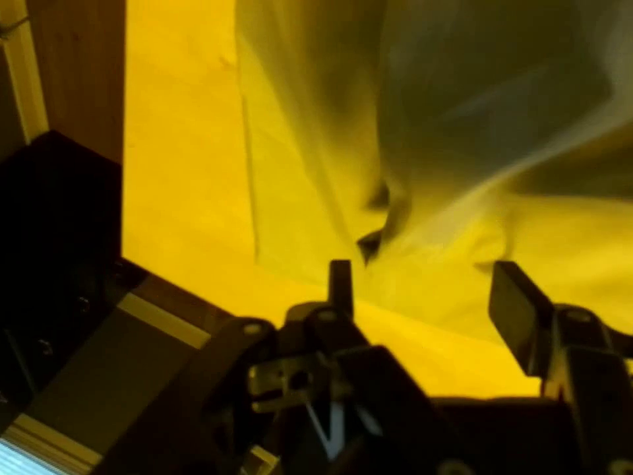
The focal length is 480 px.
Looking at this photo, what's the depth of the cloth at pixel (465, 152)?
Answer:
The camera is 5.8 in from the cloth at pixel (465, 152).
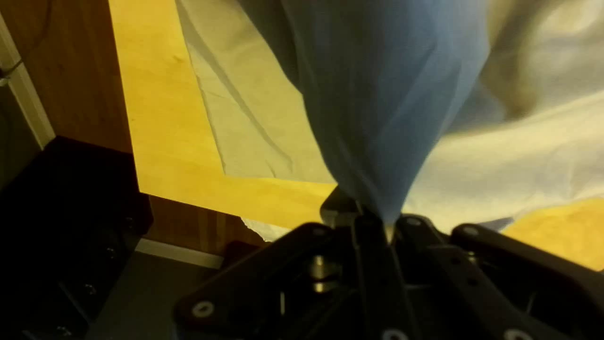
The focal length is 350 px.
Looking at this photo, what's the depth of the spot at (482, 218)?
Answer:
The camera is 12.6 in from the spot at (482, 218).
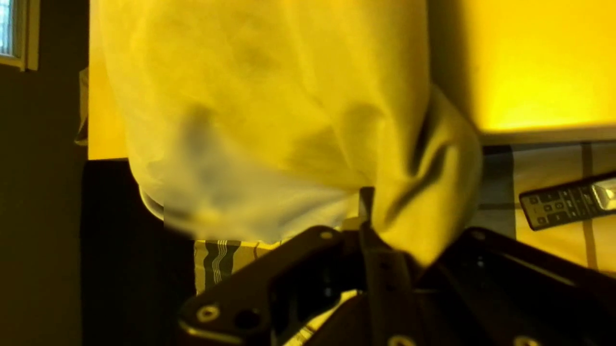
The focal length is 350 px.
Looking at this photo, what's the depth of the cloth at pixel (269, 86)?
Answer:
The camera is 5.4 in from the cloth at pixel (269, 86).
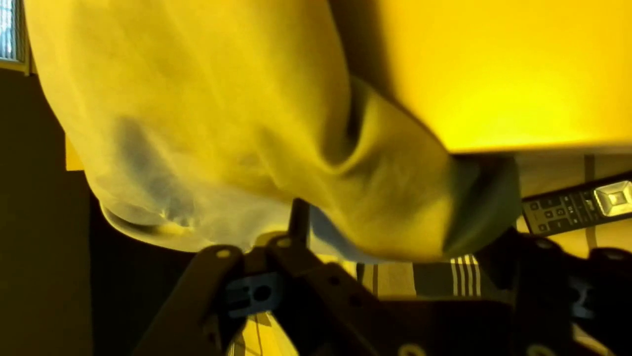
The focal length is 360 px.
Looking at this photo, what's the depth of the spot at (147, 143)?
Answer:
The camera is 6.7 in from the spot at (147, 143).
